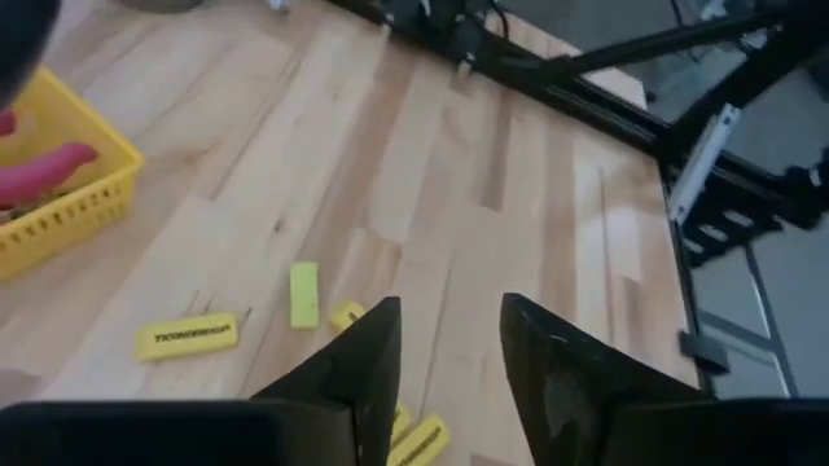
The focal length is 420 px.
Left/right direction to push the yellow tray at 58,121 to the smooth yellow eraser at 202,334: right.
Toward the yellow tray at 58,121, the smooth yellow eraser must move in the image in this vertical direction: up.
